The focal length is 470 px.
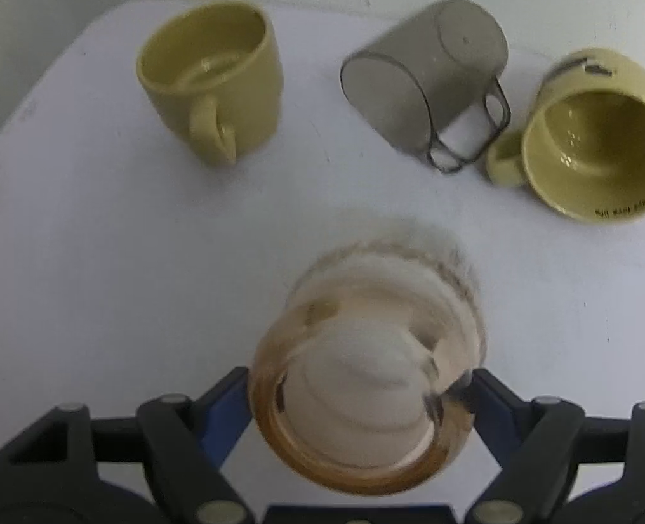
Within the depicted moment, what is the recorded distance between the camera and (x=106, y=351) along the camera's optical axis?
10.44 inches

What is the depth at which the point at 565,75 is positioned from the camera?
0.199 meters

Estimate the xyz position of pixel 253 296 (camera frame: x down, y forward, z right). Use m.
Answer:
(0.019, 0.263, -0.039)

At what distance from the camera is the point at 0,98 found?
0.610 m

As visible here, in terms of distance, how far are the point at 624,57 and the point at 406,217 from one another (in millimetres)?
160

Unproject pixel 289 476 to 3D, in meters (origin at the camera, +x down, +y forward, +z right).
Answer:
(0.103, 0.211, -0.018)

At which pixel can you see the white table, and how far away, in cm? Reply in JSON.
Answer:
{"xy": [63, 246], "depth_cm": 30.4}

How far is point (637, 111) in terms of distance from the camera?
8.41 inches

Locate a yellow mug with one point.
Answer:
(211, 75)

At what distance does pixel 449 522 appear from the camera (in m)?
0.053

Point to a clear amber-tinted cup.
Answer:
[367,366]

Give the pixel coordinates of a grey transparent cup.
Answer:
(427, 75)

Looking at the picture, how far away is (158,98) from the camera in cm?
24.7

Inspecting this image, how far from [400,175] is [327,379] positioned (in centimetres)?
18.6

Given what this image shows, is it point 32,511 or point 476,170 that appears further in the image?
point 476,170

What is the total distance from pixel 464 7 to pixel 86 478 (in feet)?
0.968

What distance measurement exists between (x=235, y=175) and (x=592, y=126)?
0.741 ft

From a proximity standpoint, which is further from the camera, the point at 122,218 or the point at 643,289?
the point at 122,218

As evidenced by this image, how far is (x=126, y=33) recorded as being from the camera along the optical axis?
0.402m

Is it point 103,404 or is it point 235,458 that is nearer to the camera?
point 235,458

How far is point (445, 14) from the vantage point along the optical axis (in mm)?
248
